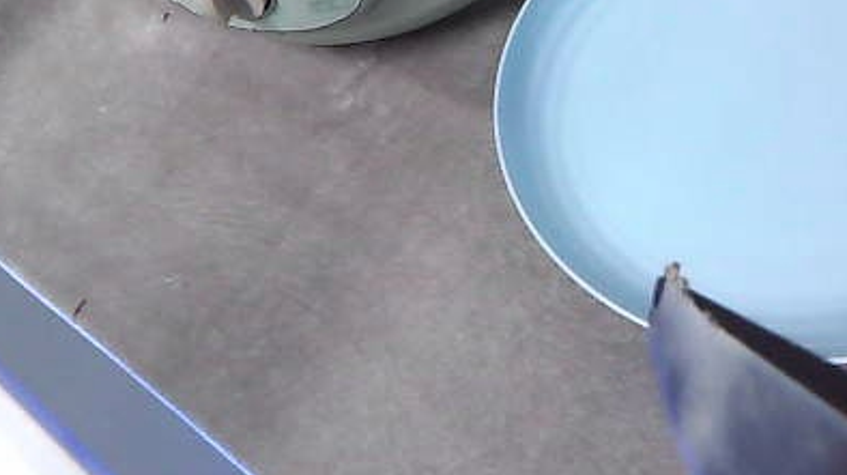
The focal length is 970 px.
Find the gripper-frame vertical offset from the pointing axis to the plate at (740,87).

Down 5.1 cm

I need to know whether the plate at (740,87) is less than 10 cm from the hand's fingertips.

No

